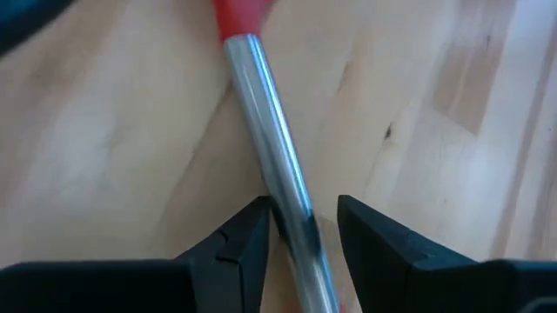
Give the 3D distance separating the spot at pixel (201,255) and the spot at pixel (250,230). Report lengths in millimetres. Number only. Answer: 16
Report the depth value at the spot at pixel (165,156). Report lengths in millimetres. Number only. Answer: 107
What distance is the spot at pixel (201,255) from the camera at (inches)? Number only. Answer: 2.4
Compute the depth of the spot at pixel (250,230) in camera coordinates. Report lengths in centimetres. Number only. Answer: 7.4
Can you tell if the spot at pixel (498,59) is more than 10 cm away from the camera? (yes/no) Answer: Yes
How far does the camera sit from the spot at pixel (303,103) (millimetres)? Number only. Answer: 126
